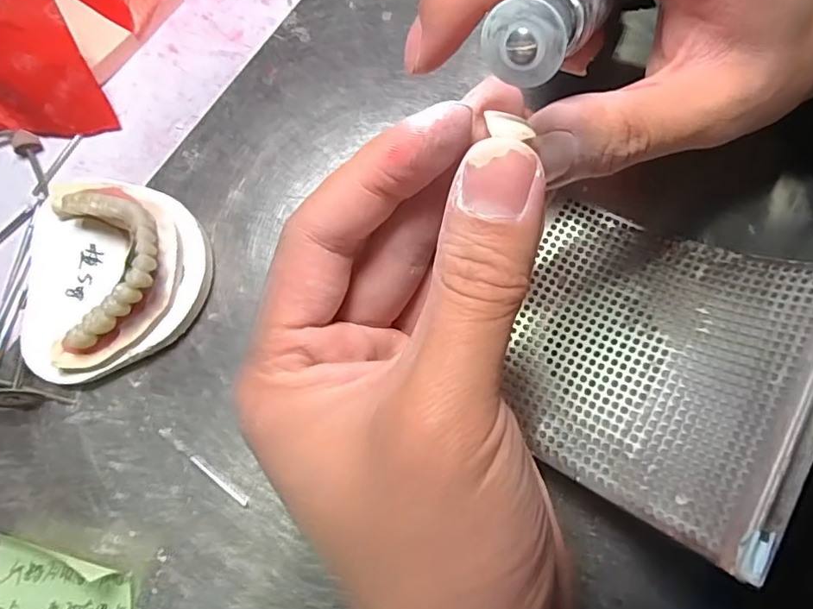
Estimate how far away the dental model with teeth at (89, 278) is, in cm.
20.7
